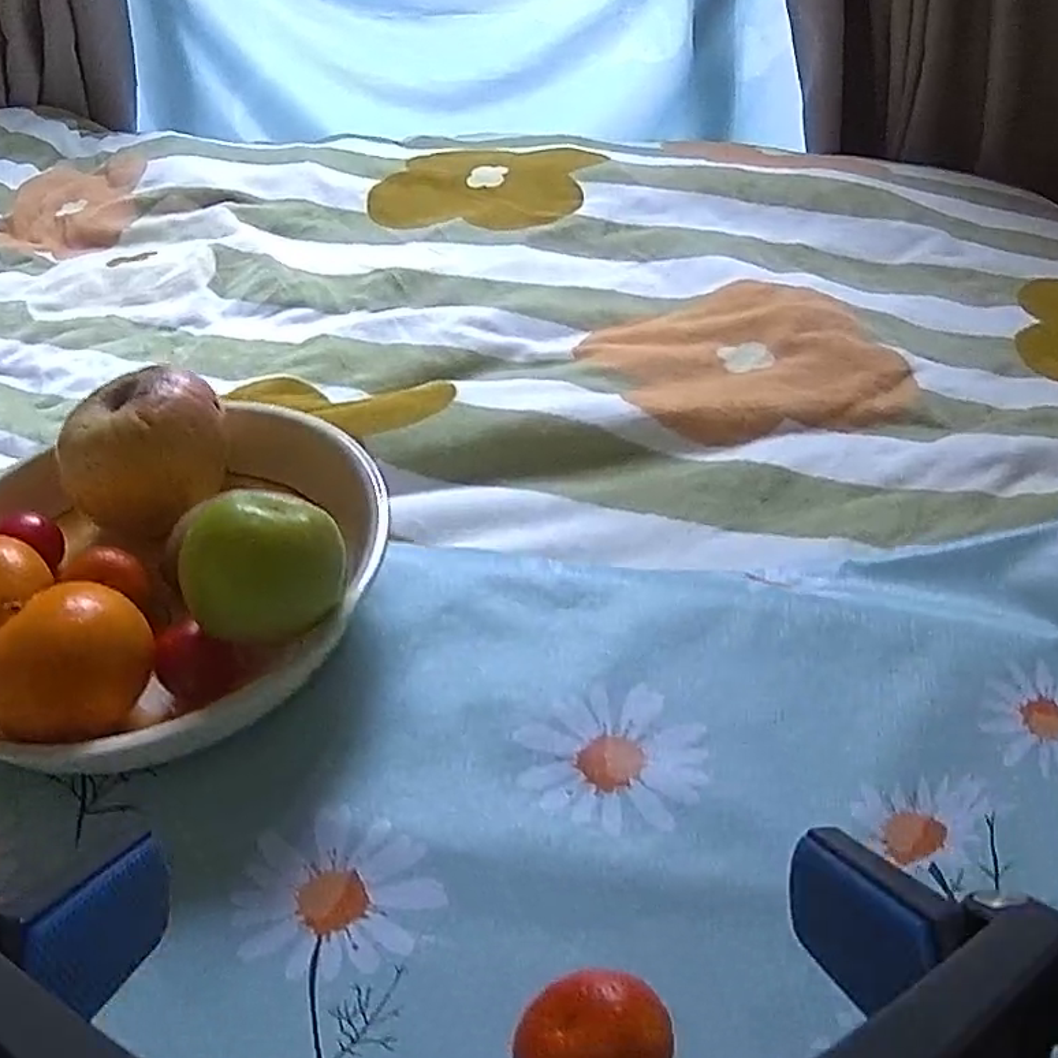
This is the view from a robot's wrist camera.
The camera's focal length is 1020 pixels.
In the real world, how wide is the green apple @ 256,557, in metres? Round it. I'd put it at 0.05 m.
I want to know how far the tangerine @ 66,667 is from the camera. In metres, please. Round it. About 0.30 m from the camera.
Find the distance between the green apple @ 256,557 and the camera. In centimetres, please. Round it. Roughly 31 cm.
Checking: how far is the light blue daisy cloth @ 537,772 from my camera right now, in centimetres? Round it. 32 cm from the camera.
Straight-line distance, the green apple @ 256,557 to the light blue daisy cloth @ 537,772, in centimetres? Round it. About 11 cm.
